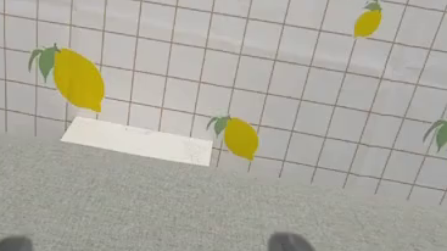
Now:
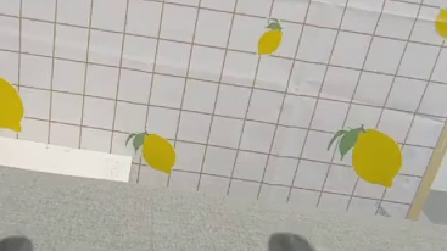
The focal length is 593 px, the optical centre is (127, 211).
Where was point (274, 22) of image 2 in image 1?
[374, 2]
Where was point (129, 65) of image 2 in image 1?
[216, 45]
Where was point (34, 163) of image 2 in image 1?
[114, 145]
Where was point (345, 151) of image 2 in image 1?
[442, 143]
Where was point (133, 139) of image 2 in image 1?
[215, 123]
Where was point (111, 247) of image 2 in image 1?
[217, 240]
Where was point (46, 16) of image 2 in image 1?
out of view
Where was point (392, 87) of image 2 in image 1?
out of view
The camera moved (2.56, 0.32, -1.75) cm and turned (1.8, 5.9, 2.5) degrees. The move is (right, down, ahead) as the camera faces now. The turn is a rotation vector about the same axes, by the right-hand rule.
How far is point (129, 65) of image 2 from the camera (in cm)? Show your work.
Same point in image 1: (216, 45)
Lens distortion: small
Without the rotation = (216, 45) rotated by (-1.8, -5.9, -2.5) degrees = (147, 64)
Disparity in x = 147 − 129 = 18 px
Pixels from centre = 147 − 127 = 20 px
Depth = (focal length × move right − pixels from centre × move ahead) / disparity = (593 × 2.56 − 20 × (-1.75)) / 18 = (1518.08 − (-35)) / 18 = 1553.08 / 18 = 86.3 cm
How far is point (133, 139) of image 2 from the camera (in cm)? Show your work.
Same point in image 1: (215, 123)
Lens distortion: small
Without the rotation = (215, 123) rotated by (-1.8, -5.9, -2.5) degrees = (150, 140)
Disparity in x = 150 − 133 = 17 px
Pixels from centre = 150 − 127 = 23 px
Depth = (focal length × move right − pixels from centre × move ahead) / disparity = (593 × 2.56 − 23 × (-1.75)) / 17 = (1518.08 − (-40.25)) / 17 = 1558.33 / 17 = 91.7 cm
